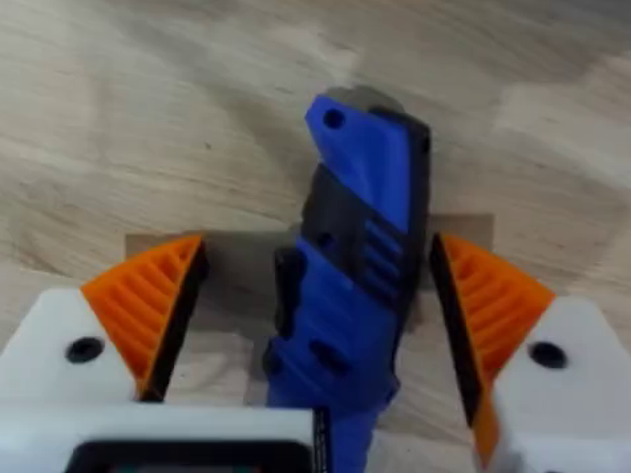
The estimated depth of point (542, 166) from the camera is 20.2 cm.
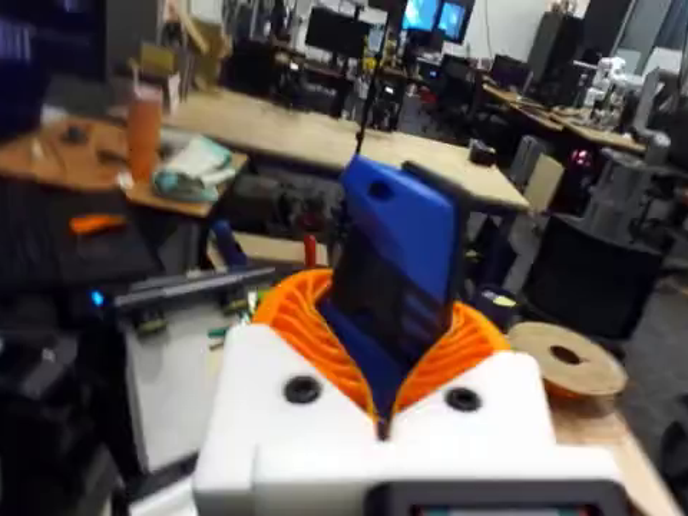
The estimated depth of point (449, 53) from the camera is 592.5 cm.
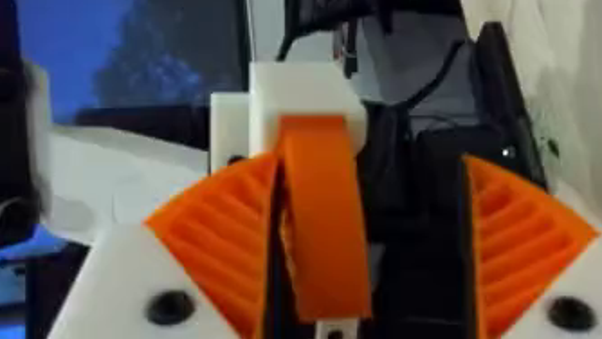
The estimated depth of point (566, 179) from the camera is 37.4 cm.
